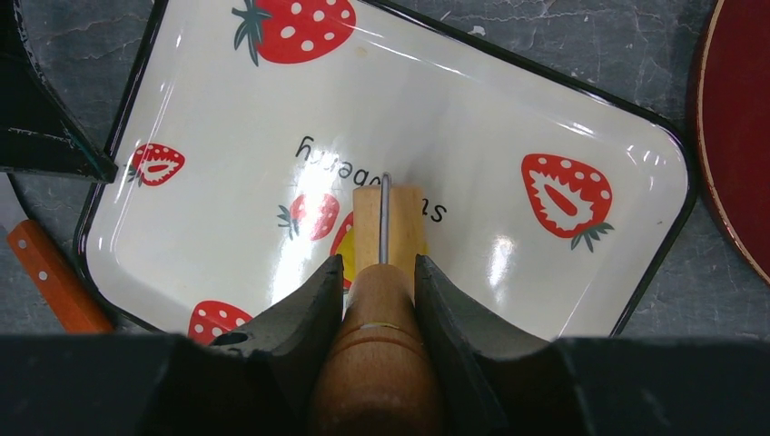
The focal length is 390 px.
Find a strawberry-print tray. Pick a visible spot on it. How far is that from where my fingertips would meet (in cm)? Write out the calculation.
Where the fingertips would meet: pixel (379, 264), depth ≈ 14.9 cm
Strawberry-print tray: pixel (295, 95), depth ≈ 26.1 cm
Forward = object depth − fingertip depth = 26.1 − 14.9 = 11.2 cm
Right of the fingertips ≈ -5.7 cm
Down from the fingertips ≈ -10.0 cm
Straight-line distance = √(forward² + right² + down²) = √(11.2² + (-5.7)² + (-10.0)²) = 16.1 cm
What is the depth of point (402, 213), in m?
0.217
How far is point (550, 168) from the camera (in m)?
0.242
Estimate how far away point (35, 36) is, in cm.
28.9
